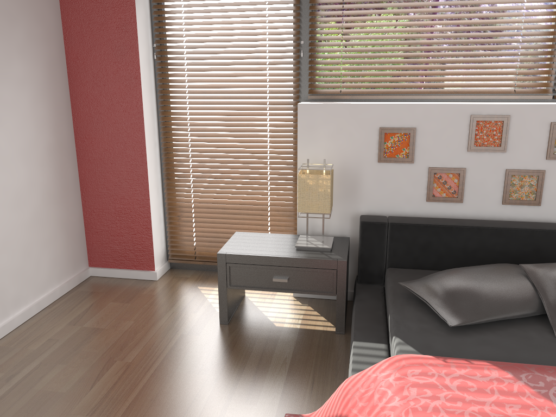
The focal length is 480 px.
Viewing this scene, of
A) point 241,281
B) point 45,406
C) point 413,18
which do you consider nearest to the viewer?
point 45,406

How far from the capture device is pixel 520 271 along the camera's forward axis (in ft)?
7.42

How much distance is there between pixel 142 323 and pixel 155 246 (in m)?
0.71

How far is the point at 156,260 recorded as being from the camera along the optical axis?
10.9 ft

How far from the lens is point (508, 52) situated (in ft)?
9.09

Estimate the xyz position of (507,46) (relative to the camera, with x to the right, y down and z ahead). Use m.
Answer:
(1.32, -0.93, 2.76)

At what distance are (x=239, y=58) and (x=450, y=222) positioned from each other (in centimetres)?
162

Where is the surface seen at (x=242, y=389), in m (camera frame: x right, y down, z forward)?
(-0.16, 0.80, 2.14)

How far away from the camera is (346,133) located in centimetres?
277

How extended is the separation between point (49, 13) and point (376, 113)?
2.03 meters

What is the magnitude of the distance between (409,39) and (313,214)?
1202mm

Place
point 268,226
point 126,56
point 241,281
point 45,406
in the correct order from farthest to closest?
1. point 268,226
2. point 126,56
3. point 241,281
4. point 45,406

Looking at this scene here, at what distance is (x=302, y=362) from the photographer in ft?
7.68

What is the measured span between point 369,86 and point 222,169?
109 centimetres

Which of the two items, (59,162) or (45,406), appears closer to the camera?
(45,406)

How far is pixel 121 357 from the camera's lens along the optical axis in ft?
7.85

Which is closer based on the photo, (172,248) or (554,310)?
(554,310)

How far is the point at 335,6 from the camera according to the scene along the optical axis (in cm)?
287

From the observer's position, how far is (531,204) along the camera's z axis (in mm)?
2674

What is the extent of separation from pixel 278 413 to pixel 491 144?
5.89 ft

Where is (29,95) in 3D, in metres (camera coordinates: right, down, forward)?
(-1.41, -0.64, 2.74)

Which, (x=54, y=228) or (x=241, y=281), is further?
(x=54, y=228)

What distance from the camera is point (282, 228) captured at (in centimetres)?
328
